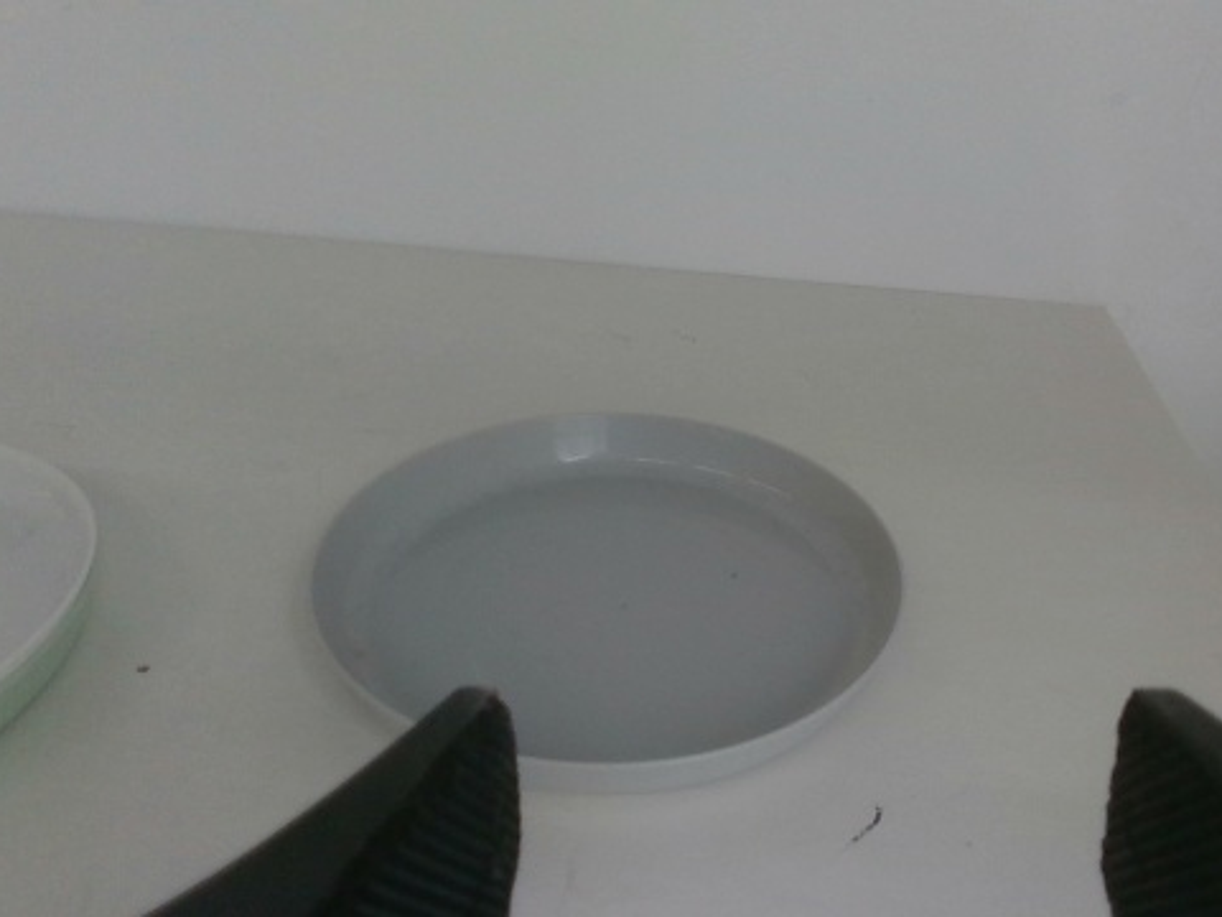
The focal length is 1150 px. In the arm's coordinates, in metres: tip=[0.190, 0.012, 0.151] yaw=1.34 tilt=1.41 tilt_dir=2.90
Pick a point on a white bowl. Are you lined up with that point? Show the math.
White bowl: at (24, 536)
Where the gripper would land if lowered vertically: below the picture
Error right in the picture ≈ -0.244 m
Error up in the picture ≈ 0.237 m
Picture right, in the arm's axes = (cos(yaw), sin(yaw)) = (cos(1.34), sin(1.34)) = (0.229, 0.973)
Picture up, in the arm's axes = (-sin(yaw), cos(yaw)) = (-0.973, 0.229)
Move = error right · picture right + error up · picture up = -0.244 · (0.229, 0.973) + 0.237 · (-0.973, 0.229) = (-0.286, -0.183) m
Goal = tip + move = (0.190, 0.012) + (-0.286, -0.183) = (-0.096, -0.171) m
Distance to move = √((-0.286)² + (-0.183)²) = 0.340 m
Lined up (within 0.02 m)? 0.340 ≥ 0.02, so no
